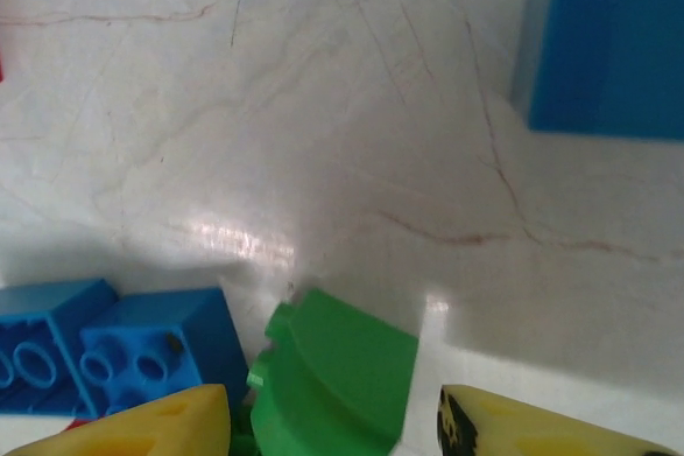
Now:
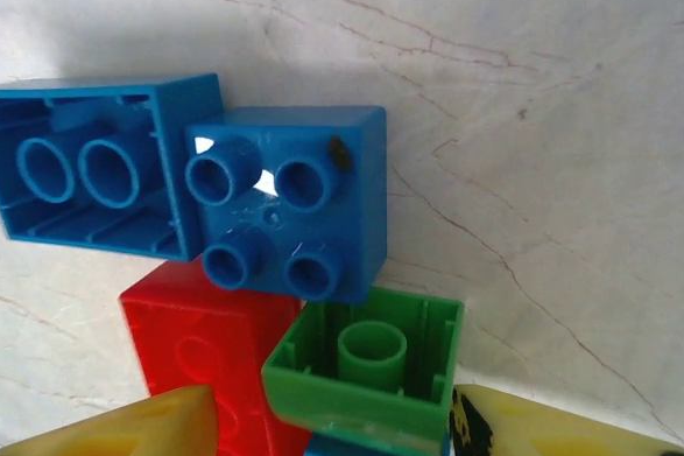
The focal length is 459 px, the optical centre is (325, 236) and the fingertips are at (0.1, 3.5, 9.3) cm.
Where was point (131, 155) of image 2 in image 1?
[47, 352]
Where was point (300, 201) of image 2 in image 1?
[154, 376]
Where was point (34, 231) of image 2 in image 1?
out of view
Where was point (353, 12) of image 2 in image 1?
[172, 233]
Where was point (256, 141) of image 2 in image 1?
[123, 337]
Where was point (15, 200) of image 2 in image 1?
out of view
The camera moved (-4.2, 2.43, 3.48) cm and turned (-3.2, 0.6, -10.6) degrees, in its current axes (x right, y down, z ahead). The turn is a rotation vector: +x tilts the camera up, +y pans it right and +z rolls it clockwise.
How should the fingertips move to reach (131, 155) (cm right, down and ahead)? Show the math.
In image 1: (47, 352)
Lens distortion: small
With the camera's turn undone = (47, 352) rotated by (3.2, -0.6, 10.6) degrees = (29, 273)
Parallax in y = 273 − 155 = 118 px
Pixels from centre = 273 − 236 = 37 px
Depth = (focal length × move down − pixels from centre × move ahead) ÷ parallax = (459 × 2.43 − 37 × 3.48) ÷ 118 = (1115.37 − 128.76) ÷ 118 = 986.61 ÷ 118 = 8.4 cm
Right of the camera = (x − centre x) × depth ÷ focal length = (131 − 325) × 8.4 ÷ 459 = -3.6 cm
Down from the camera = (y − centre y) × depth ÷ focal length = (155 − 236) × 8.4 ÷ 459 = -1.5 cm
Offset = (right, down, depth) − fingertips = (-3.6, -1.5, 8.4) − (0.1, 3.5, 9.3) = (-3.7, -5.0, -0.9) cm
Would the fingertips close on that exact spot? no
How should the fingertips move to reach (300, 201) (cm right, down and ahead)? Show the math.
In image 1: (154, 376)
Lens distortion: small
With the camera's turn undone = (154, 376) rotated by (3.2, -0.6, 10.6) degrees = (131, 315)
Parallax in x = 131 − 300 = -169 px
Pixels from centre = 131 − 325 = -194 px
Depth = (focal length × move right − pixels from centre × move ahead) ÷ parallax = (459 × (-4.2) − (-194) × 3.48) ÷ (-169) = (-1927.8 − (-675.12)) ÷ (-169) = -1252.68 ÷ (-169) = 7.4 cm
Right of the camera = (x − centre x) × depth ÷ focal length = (300 − 325) × 7.4 ÷ 459 = -0.4 cm
Down from the camera = (y − centre y) × depth ÷ focal length = (201 − 236) × 7.4 ÷ 459 = -0.6 cm
Offset = (right, down, depth) − fingertips = (-0.4, -0.6, 7.4) − (0.1, 3.5, 9.3) = (-0.5, -4.1, -1.9) cm
Would the fingertips close on that exact spot? no
